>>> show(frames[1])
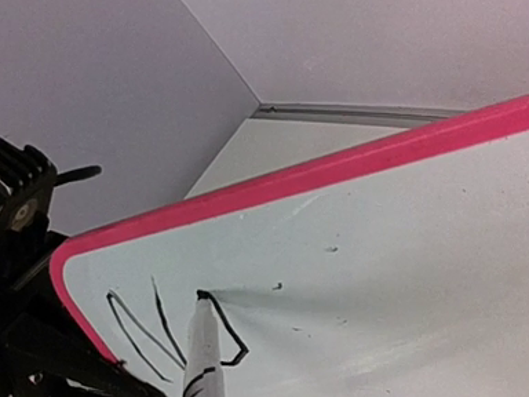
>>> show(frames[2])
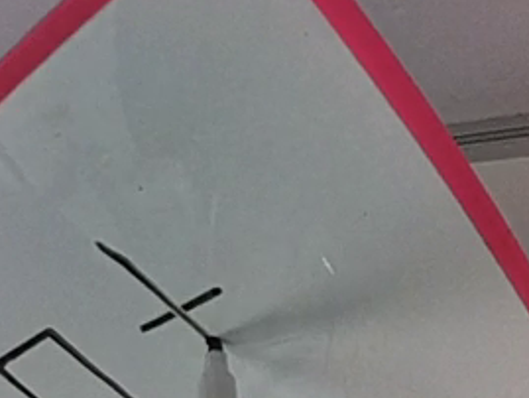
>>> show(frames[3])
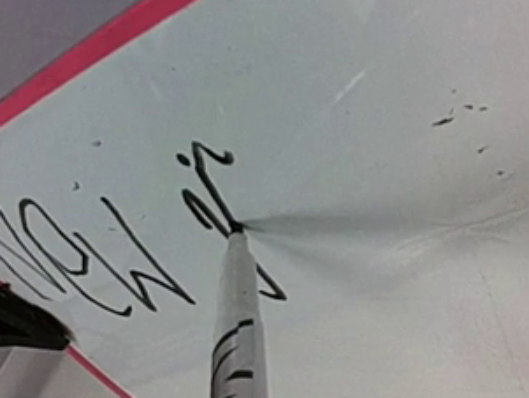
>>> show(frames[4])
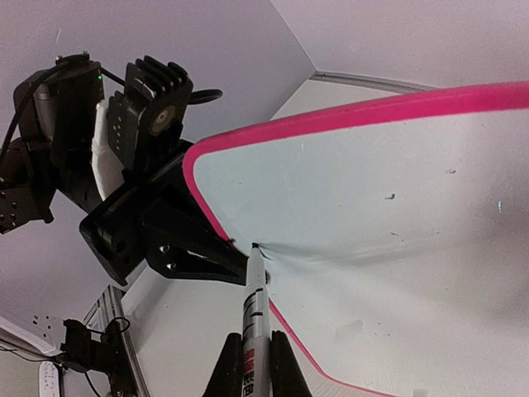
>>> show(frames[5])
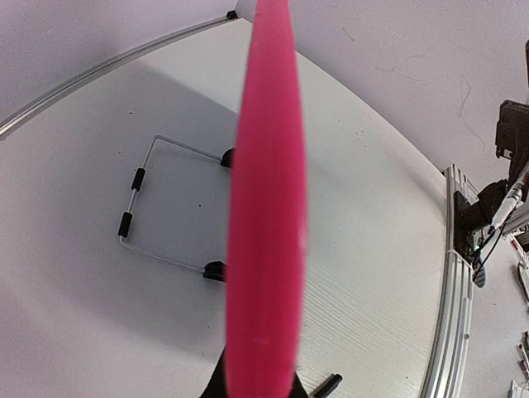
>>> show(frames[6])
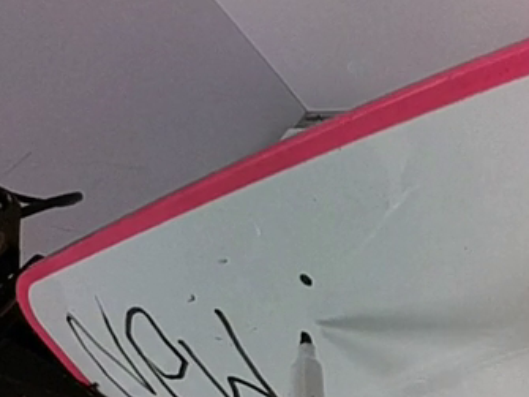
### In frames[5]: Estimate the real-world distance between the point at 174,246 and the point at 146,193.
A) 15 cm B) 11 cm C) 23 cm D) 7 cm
D) 7 cm

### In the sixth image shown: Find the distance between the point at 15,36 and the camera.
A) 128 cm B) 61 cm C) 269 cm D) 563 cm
B) 61 cm

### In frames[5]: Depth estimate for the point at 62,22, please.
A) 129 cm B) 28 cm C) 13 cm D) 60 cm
B) 28 cm

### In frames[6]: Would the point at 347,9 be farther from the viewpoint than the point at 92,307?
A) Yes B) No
A) Yes

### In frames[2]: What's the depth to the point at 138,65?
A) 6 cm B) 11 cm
B) 11 cm

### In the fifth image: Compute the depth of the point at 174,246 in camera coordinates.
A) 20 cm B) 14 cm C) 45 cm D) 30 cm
D) 30 cm

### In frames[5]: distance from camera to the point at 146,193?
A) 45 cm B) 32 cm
B) 32 cm

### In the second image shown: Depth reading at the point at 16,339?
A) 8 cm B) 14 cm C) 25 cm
B) 14 cm

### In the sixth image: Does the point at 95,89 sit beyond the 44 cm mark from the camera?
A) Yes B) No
A) Yes

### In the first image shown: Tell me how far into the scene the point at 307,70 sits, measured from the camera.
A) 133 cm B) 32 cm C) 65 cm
C) 65 cm

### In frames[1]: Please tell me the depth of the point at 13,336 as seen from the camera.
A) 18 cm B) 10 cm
A) 18 cm

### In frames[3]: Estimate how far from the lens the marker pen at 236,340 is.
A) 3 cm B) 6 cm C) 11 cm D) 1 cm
C) 11 cm

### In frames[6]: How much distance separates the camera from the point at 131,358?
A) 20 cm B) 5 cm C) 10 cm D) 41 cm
A) 20 cm

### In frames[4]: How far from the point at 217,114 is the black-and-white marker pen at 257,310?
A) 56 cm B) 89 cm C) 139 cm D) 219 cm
A) 56 cm

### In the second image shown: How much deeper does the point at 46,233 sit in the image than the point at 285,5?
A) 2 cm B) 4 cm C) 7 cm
A) 2 cm

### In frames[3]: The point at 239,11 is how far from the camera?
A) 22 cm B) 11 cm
B) 11 cm

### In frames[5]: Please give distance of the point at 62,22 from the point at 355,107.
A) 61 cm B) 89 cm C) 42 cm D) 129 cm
A) 61 cm

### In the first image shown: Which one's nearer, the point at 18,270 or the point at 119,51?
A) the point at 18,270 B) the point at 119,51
A) the point at 18,270

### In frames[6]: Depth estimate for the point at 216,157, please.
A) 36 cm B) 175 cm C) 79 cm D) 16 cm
C) 79 cm

